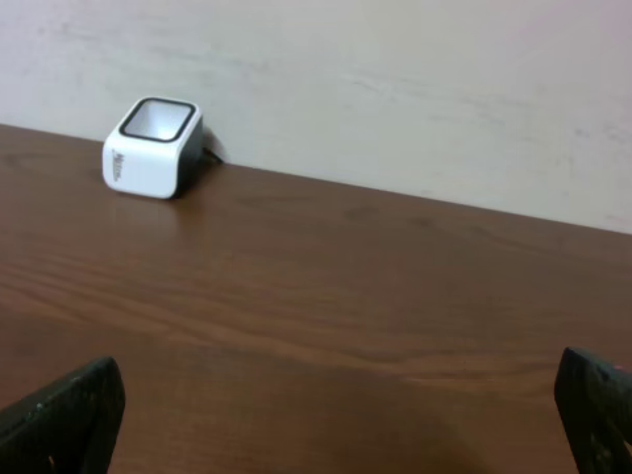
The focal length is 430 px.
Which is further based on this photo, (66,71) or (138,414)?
(66,71)

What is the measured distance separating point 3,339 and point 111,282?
0.274ft

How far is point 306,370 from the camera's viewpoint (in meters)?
0.313

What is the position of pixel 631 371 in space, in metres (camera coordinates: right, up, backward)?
(0.271, -0.116, -0.353)

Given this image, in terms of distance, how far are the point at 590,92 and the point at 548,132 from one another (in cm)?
6.4

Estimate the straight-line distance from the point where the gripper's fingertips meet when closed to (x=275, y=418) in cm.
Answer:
20.2

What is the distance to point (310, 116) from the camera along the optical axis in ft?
1.855

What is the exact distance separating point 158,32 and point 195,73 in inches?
2.50

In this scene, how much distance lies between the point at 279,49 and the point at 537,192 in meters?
0.394

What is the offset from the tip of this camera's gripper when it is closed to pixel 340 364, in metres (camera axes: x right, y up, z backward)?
(0.015, -0.061, -0.227)

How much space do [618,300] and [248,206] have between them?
0.423m

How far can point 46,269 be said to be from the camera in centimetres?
37.1

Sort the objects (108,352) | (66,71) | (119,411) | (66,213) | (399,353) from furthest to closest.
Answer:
(66,71), (66,213), (399,353), (108,352), (119,411)

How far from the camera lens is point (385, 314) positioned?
0.377 meters

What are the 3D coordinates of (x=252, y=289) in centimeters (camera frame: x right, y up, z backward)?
(-5.6, -4.6, -38.2)

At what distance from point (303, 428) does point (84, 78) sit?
0.547m

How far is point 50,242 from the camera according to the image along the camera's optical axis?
401mm

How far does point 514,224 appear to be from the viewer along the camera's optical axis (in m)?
0.564

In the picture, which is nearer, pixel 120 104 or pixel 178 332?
pixel 178 332

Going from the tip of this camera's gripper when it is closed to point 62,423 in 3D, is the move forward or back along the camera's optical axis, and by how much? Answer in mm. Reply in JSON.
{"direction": "back", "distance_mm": 20}

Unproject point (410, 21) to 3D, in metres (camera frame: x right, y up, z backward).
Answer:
(0.112, 0.254, -0.496)

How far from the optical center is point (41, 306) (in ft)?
1.100

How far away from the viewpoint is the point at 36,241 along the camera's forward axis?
40.0 cm

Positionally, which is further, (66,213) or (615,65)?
(615,65)

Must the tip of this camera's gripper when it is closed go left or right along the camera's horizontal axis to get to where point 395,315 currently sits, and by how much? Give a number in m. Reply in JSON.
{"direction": "right", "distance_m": 0.067}

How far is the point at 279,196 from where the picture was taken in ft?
1.772

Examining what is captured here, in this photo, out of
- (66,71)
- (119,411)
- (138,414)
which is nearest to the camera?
(119,411)
